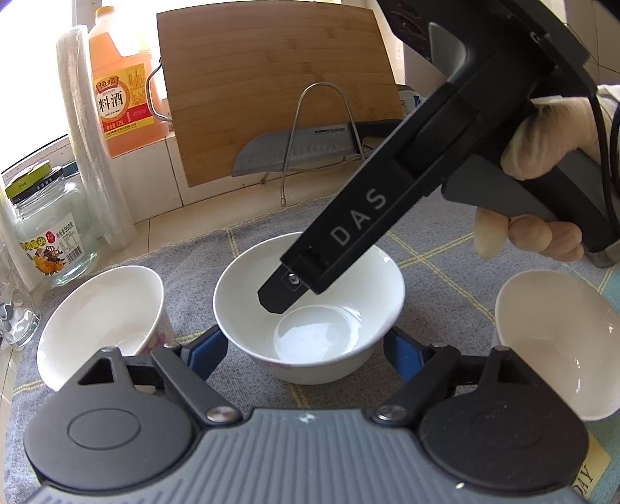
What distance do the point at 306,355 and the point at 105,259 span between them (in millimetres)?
300

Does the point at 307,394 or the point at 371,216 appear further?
the point at 307,394

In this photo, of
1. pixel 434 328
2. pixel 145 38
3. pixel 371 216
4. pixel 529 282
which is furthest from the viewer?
pixel 145 38

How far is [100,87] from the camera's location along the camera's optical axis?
10.37 inches

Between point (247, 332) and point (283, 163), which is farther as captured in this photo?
point (283, 163)

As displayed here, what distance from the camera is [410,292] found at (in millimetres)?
223

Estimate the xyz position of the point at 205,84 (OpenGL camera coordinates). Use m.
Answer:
(-0.122, 0.212, -0.287)

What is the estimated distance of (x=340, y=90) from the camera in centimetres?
35.7

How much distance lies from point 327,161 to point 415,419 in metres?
0.37

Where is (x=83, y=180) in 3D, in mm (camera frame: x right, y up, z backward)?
(-273, 97, -266)

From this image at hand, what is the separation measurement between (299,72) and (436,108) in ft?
1.13

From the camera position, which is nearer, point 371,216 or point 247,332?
point 371,216

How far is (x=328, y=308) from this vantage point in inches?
7.85

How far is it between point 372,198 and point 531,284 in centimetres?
15.3

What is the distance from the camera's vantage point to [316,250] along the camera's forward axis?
3.37 inches

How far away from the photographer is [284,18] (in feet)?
0.99

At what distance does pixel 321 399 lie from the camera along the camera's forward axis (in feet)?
0.52

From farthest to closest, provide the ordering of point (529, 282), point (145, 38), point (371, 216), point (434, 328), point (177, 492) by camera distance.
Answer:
point (145, 38) > point (434, 328) > point (529, 282) > point (371, 216) > point (177, 492)

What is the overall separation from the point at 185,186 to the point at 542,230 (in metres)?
0.42

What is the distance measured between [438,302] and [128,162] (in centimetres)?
41.2

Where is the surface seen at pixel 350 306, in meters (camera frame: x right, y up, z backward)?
(0.030, -0.032, -0.194)

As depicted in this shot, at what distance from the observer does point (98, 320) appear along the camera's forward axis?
0.592 ft

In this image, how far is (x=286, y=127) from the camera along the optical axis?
13.48 inches
